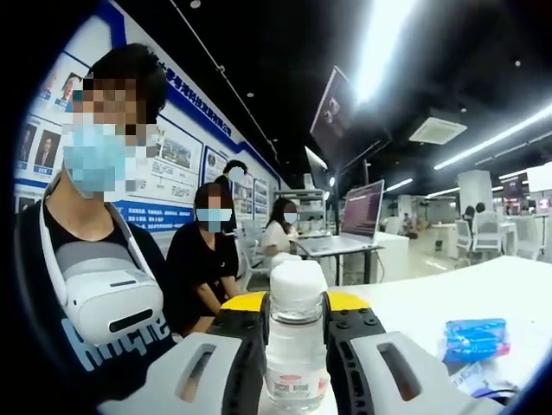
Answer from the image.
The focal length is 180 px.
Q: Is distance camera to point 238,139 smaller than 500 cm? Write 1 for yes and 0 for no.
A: 1
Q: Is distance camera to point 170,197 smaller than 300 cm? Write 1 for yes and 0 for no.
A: 1
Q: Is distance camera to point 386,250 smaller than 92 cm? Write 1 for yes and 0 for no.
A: 0
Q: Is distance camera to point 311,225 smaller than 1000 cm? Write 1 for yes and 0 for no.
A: 1
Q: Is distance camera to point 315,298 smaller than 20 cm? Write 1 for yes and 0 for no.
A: 1
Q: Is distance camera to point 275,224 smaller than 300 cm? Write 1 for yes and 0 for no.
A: 1
